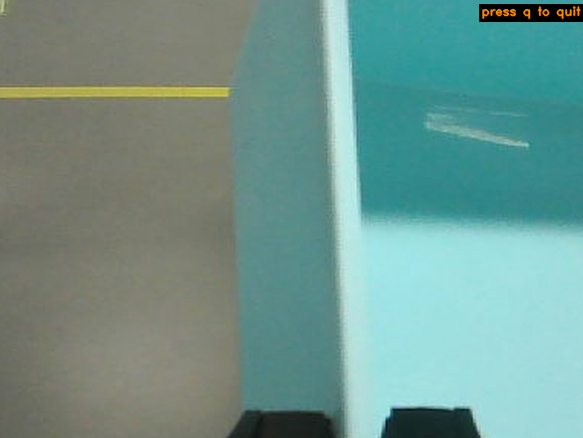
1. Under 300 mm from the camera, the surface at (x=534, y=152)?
Yes
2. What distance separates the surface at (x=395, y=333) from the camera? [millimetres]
Depth: 227 mm.
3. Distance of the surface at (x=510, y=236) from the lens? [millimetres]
About 233 mm.
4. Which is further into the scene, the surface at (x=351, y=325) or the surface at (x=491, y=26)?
That would be the surface at (x=491, y=26).
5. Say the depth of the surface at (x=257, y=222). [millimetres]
Roughly 199 mm from the viewpoint.
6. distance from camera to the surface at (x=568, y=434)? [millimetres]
Maybe 222 mm.
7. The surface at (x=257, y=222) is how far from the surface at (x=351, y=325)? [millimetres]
Around 89 mm, point to point.
